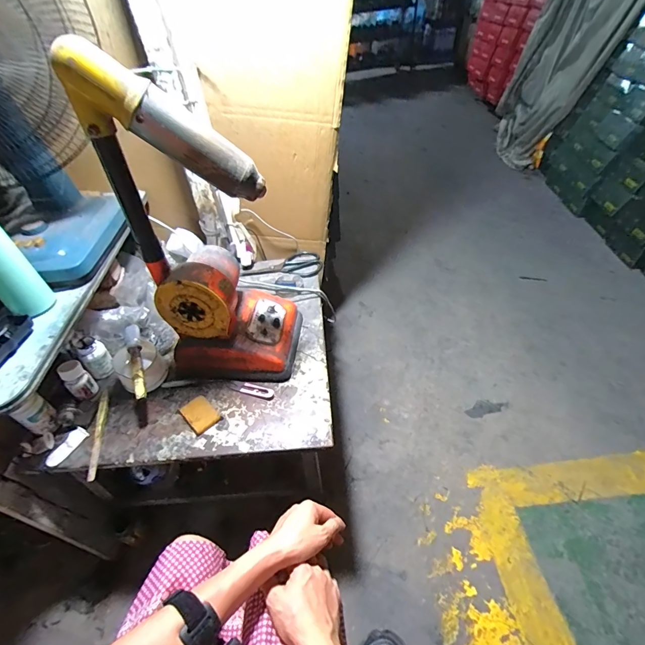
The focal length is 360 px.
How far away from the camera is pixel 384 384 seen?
1148 millimetres

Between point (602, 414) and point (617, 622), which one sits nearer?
point (617, 622)

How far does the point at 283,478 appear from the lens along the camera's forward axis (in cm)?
90.4

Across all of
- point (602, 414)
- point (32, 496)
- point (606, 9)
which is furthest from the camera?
point (606, 9)

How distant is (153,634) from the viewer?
32.3 cm

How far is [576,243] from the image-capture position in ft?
5.354

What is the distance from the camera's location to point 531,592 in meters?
0.763

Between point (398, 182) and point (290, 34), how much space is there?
1524 mm

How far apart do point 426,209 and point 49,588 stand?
6.660ft

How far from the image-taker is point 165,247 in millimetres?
900

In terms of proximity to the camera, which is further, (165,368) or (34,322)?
(165,368)

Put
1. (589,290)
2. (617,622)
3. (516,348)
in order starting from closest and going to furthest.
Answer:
(617,622) < (516,348) < (589,290)

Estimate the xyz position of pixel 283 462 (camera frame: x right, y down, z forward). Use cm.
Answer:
(-10.4, 36.8, 93.0)

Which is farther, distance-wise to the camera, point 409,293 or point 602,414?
point 409,293

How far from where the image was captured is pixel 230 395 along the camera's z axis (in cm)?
69.2

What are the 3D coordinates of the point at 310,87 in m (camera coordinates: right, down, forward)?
(-0.027, -0.492, 0.759)

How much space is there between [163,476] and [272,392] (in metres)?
0.404

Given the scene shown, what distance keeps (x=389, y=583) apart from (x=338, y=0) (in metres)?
1.180

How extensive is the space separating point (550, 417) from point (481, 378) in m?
0.210

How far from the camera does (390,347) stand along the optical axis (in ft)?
4.120

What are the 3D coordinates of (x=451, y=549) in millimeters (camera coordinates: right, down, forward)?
(297, 524, 820)

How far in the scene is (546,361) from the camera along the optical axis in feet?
3.889

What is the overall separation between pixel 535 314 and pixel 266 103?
1170 mm
